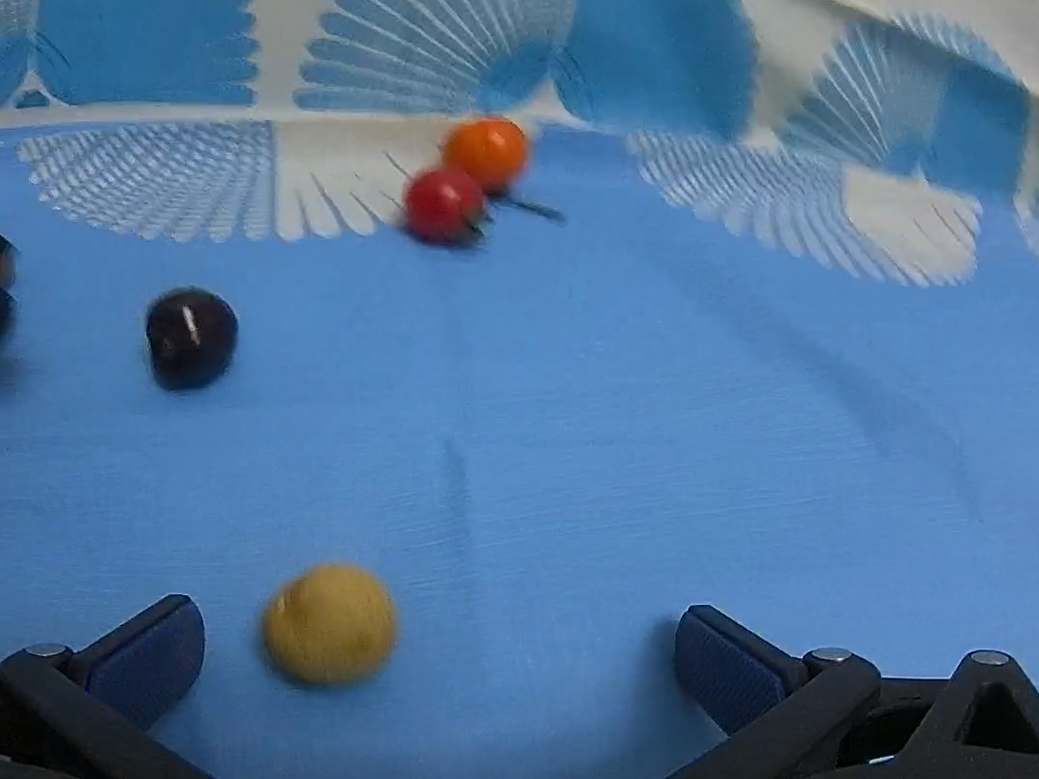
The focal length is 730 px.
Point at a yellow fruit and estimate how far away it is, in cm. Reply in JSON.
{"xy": [330, 625], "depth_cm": 13.2}
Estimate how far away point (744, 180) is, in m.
0.36
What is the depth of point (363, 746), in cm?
12.7
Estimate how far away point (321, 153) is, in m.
0.33
